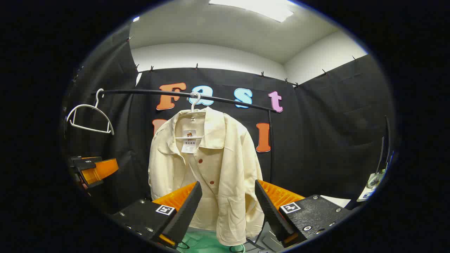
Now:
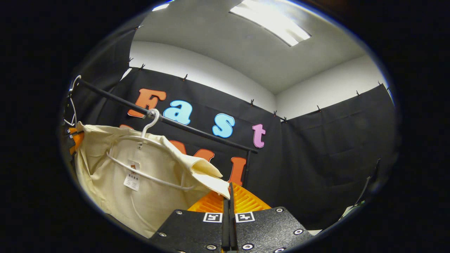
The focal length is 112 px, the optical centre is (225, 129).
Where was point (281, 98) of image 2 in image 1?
[289, 67]
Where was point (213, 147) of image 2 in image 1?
[239, 117]
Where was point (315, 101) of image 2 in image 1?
[320, 65]
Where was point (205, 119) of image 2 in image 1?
[226, 96]
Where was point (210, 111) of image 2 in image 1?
[228, 88]
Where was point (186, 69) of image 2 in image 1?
[194, 60]
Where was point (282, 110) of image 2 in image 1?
[292, 77]
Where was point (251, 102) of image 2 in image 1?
[261, 74]
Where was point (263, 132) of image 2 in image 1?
[279, 98]
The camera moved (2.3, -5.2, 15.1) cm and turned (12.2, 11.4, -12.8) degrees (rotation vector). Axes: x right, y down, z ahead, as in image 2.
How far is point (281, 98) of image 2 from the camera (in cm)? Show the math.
In image 1: (289, 67)
Lens distortion: too large to triangulate
Estimated depth ≈ 214.5 cm
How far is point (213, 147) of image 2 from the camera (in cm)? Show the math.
In image 1: (239, 117)
Lens distortion: small
With the camera's turn undone = (239, 117) rotated by (-12.2, -11.4, 12.8) degrees = (216, 142)
Shift in y = 142 − 147 = -5 px, too small to triangulate
Estimated depth ≈ 91.5 cm
